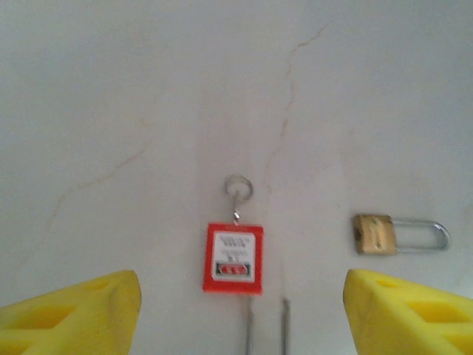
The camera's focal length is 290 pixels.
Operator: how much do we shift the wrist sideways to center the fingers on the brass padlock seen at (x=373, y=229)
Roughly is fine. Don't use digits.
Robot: right: ten centimetres
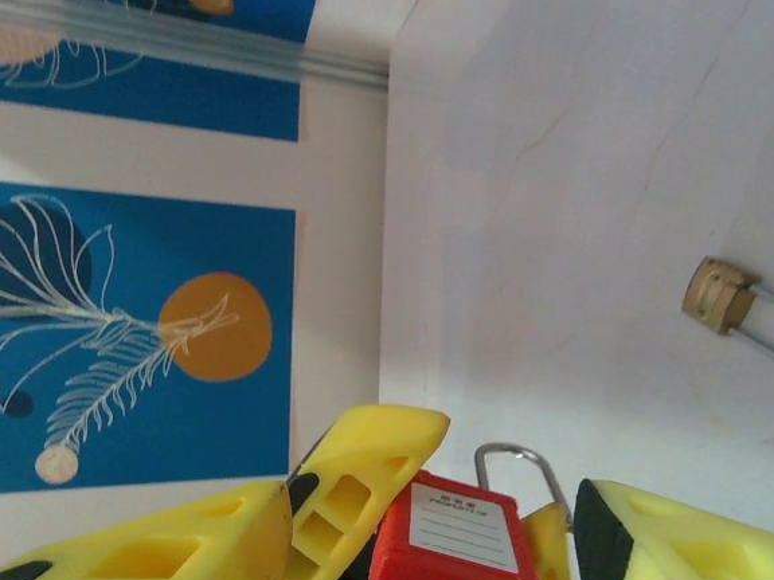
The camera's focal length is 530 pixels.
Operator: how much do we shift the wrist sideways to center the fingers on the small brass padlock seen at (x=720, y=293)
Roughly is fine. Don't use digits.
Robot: right: thirteen centimetres
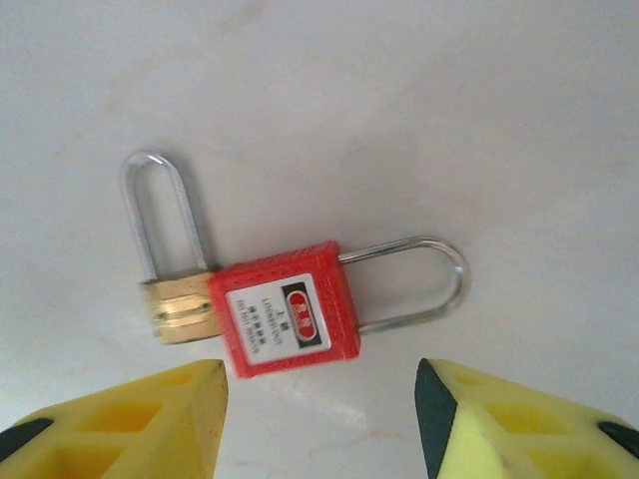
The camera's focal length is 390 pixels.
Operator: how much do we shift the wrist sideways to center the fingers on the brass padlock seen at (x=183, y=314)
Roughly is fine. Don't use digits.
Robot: left: five centimetres
